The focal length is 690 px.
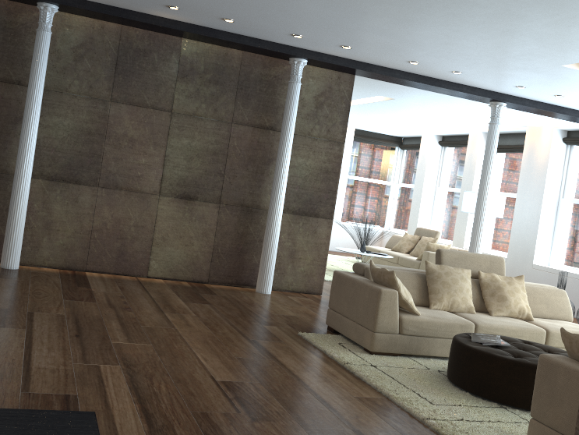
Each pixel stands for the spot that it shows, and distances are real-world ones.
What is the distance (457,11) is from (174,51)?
3632 mm

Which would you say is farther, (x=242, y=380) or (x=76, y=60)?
(x=76, y=60)

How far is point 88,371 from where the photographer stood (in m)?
4.30

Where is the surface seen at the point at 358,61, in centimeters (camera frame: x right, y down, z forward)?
(85, -192, 849)

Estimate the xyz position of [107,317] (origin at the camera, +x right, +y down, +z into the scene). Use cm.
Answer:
(-154, 85, 585)

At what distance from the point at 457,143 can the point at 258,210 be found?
744cm

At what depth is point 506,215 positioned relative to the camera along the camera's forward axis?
13155mm

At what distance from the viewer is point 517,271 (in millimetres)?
12184

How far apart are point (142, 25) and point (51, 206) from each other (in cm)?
231

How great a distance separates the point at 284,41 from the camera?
799 cm

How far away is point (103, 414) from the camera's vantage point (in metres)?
3.62

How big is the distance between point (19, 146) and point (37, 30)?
50.4 inches

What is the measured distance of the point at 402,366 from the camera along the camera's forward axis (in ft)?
18.6

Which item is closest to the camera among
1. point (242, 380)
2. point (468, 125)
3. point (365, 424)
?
point (365, 424)

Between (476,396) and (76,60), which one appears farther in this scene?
(76,60)

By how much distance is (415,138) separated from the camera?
16.6 m

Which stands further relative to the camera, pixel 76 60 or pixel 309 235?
pixel 309 235

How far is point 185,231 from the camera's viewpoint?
8373 millimetres

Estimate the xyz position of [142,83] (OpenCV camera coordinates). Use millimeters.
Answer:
(-1723, -1572, 8044)

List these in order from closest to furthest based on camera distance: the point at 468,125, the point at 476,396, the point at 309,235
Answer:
the point at 476,396
the point at 309,235
the point at 468,125

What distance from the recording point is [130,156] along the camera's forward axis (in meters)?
8.07

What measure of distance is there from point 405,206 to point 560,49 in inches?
404

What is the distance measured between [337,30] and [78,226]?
3.68 meters
